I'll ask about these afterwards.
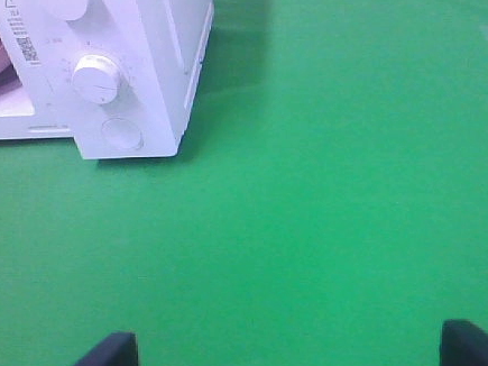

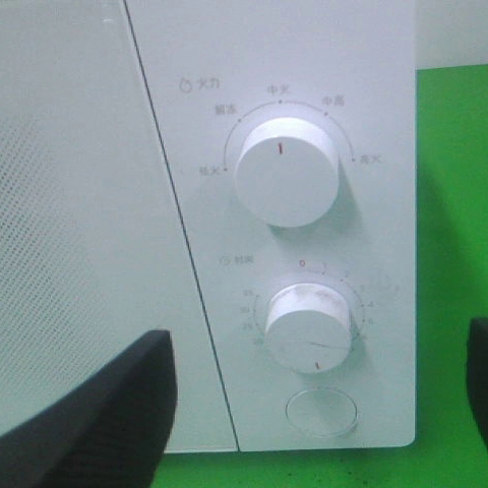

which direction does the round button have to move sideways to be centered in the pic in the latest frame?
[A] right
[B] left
[B] left
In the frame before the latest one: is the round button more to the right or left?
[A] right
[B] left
[B] left
